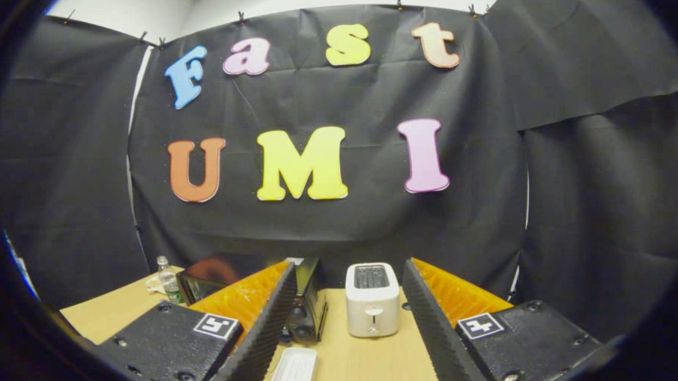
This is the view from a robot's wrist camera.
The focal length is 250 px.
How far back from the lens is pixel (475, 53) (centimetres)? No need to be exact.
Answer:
About 77 centimetres.
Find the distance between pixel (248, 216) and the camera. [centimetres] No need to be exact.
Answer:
About 91 centimetres from the camera.
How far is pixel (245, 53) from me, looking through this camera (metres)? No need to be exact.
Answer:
It's about 0.89 metres away.
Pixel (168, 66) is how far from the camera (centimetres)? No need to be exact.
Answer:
85 centimetres from the camera.
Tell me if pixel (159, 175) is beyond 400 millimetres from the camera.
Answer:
Yep
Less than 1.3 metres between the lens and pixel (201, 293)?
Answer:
Yep
